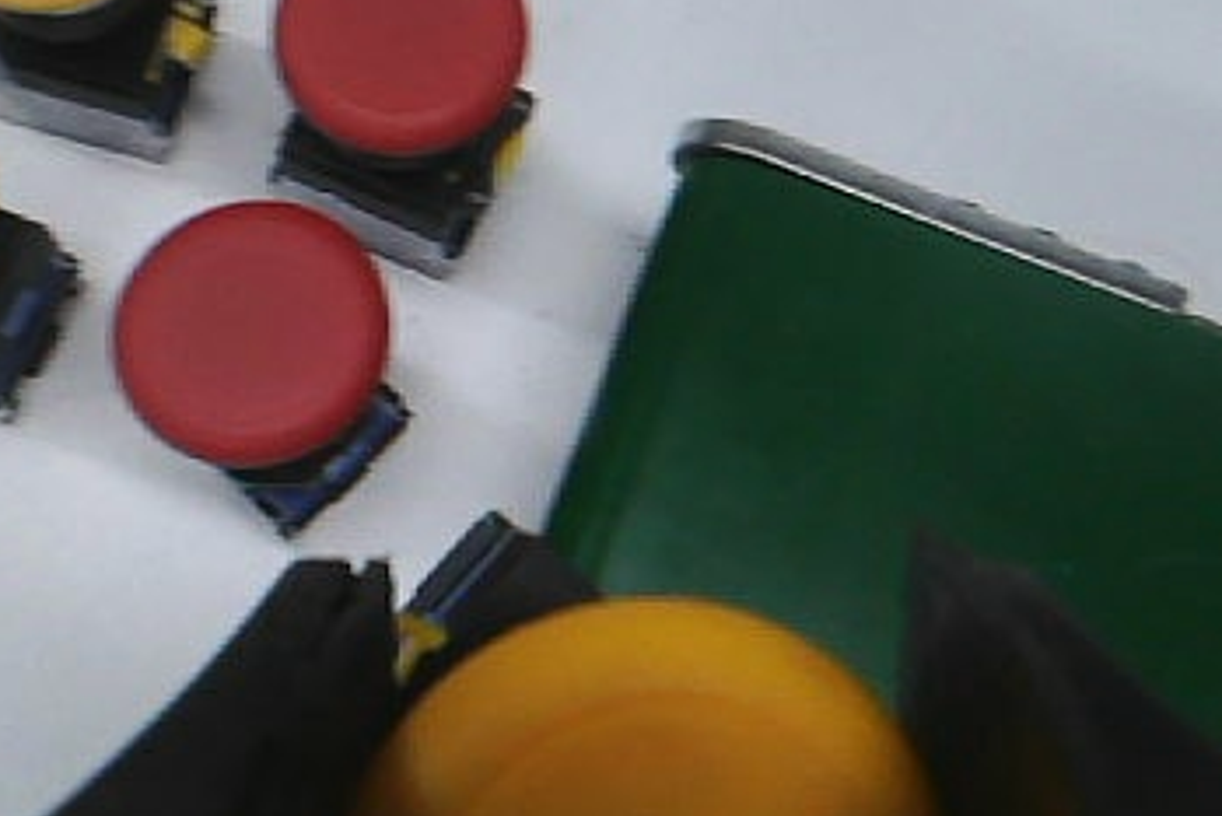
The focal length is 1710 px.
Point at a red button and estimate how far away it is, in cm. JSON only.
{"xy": [400, 29], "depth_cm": 25.3}
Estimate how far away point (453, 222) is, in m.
0.29
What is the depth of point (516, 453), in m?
0.31
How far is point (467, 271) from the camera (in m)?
0.32
